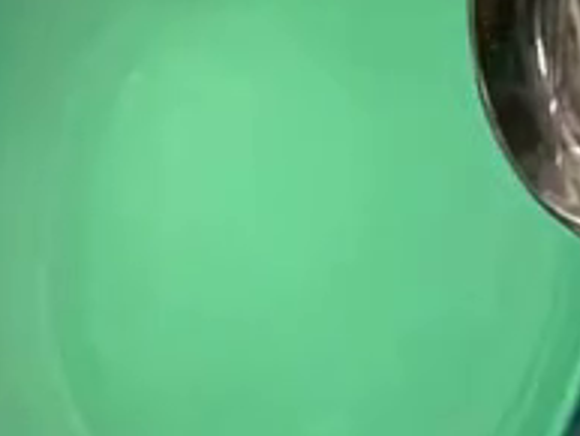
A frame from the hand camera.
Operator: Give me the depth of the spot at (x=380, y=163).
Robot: approximately 10.3 inches
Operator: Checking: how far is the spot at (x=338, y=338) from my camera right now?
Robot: approximately 10.3 inches
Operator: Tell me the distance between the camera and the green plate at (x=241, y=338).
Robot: approximately 11.2 inches
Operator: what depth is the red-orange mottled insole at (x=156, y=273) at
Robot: no red-orange mottled insole visible
